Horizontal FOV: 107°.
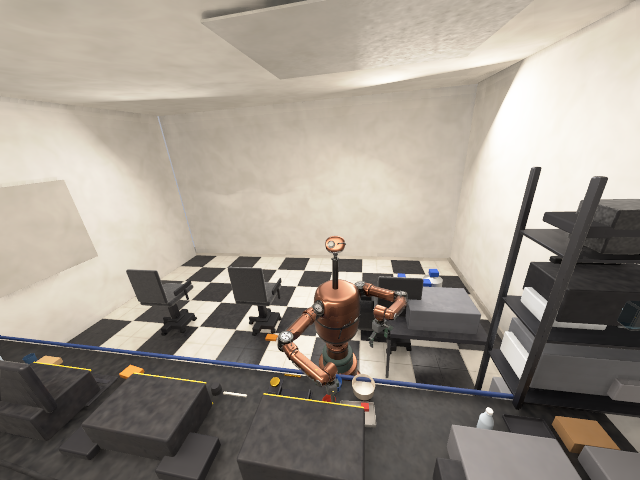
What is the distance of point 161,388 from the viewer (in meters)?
1.54

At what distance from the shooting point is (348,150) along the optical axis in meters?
4.68

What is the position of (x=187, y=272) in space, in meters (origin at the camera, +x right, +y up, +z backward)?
(-2.924, -0.717, -5.270)

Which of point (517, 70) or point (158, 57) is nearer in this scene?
point (158, 57)

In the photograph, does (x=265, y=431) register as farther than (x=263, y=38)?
No

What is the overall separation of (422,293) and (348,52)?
2437mm

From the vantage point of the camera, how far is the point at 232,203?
18.240 ft

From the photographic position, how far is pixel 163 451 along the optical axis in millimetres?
1300

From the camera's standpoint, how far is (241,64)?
229.3cm

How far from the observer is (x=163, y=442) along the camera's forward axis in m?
1.26

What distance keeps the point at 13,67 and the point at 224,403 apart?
10.606 feet

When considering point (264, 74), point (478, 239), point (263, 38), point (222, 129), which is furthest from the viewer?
point (222, 129)

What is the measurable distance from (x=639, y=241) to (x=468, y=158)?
3.53 m

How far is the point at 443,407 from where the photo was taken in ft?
5.07

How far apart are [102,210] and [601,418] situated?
603.3 cm

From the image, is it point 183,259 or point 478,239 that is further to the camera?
point 183,259

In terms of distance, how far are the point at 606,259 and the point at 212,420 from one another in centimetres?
234.6

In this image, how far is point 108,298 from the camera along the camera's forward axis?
4035mm

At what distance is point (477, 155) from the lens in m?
3.81

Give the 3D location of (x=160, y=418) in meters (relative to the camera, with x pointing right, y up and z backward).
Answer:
(-0.912, -1.020, -1.365)

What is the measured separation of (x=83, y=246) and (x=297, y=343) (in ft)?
11.70

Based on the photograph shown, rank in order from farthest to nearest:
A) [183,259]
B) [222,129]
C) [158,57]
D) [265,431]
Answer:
[183,259]
[222,129]
[158,57]
[265,431]

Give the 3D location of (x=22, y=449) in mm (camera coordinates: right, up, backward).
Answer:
(-1829, -1288, -1468)
